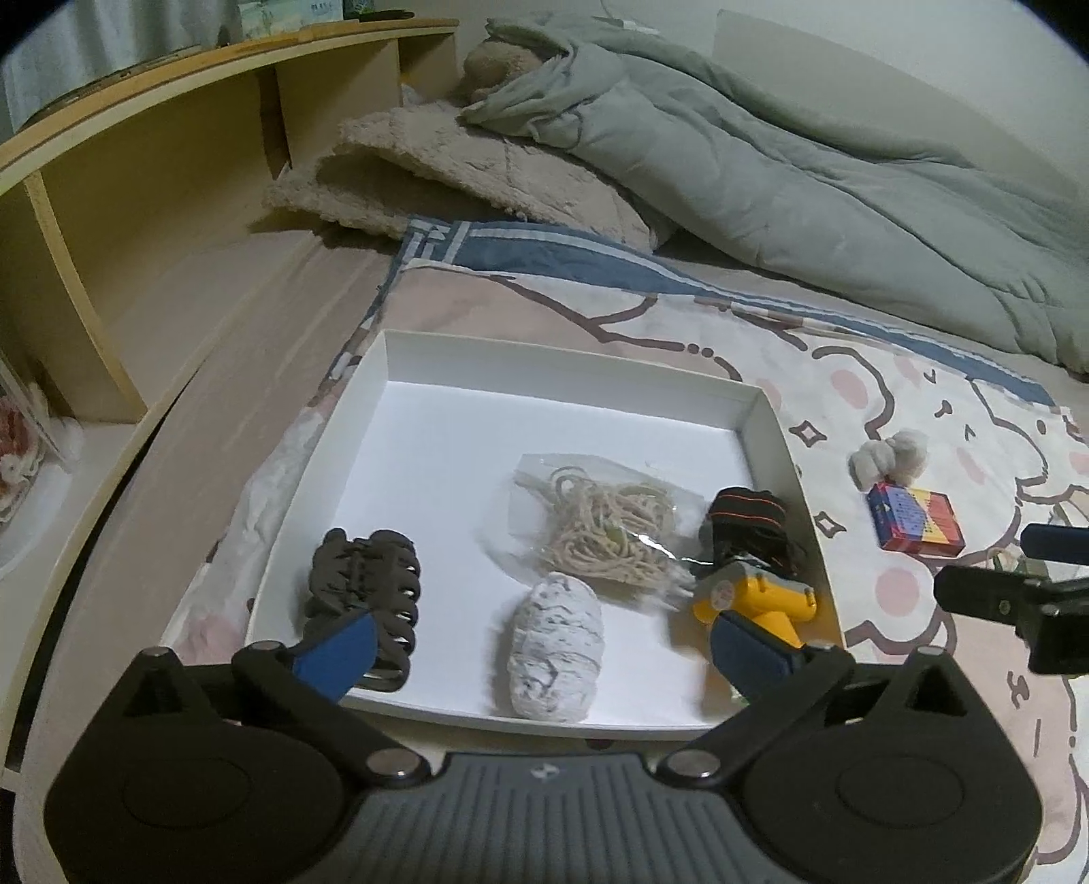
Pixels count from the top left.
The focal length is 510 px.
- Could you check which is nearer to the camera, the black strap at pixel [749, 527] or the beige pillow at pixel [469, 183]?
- It looks like the black strap is nearer.
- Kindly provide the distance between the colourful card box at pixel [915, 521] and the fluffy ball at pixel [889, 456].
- That's roughly 6.3 cm.
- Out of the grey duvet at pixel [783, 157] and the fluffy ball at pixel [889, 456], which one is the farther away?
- the grey duvet
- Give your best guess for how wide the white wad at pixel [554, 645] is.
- My estimate is 4.9 cm.
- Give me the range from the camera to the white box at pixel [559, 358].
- Depth: 39.0 cm.
